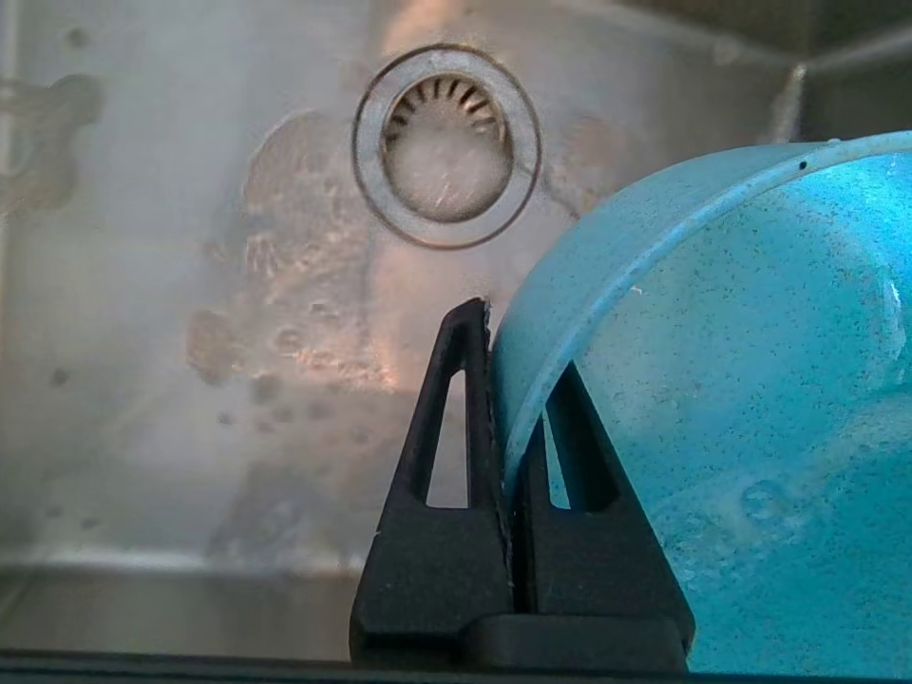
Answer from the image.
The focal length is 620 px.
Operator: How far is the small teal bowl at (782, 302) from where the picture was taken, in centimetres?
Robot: Close to 14.1 centimetres.
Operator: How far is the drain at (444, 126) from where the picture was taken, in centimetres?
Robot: Close to 36.1 centimetres.
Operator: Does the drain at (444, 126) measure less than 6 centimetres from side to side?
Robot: no
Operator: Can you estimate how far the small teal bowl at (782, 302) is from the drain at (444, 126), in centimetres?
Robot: That's roughly 26.0 centimetres.
